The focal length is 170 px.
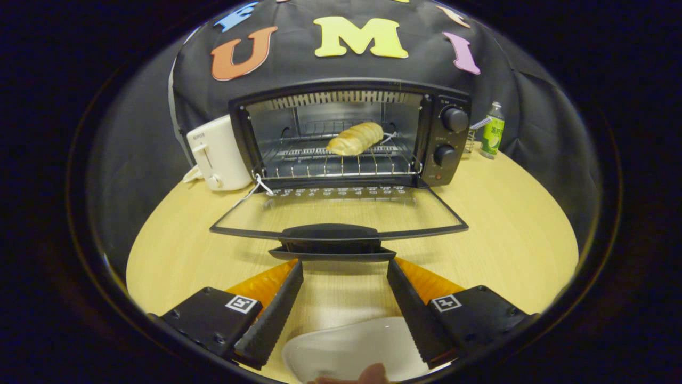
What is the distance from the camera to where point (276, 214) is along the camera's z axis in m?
0.25

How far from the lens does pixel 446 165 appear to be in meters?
0.20

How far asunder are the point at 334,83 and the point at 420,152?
148mm

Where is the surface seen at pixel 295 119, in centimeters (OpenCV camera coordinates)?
(-11.3, -20.8, 35.0)

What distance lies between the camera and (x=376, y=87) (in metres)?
0.15

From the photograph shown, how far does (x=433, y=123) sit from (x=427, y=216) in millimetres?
140

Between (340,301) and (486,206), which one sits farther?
(486,206)

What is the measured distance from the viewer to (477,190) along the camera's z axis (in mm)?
252

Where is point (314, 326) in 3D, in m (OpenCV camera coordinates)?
(-0.028, 0.135, 0.117)

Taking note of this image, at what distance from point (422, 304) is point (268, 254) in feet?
0.59

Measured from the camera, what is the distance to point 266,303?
76 mm

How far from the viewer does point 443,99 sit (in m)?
0.15

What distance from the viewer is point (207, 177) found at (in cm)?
26.6

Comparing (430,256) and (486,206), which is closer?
(430,256)

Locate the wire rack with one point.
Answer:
(341, 162)

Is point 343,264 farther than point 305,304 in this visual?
Yes

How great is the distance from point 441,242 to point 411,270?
92 millimetres

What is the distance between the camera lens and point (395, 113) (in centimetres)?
29.1
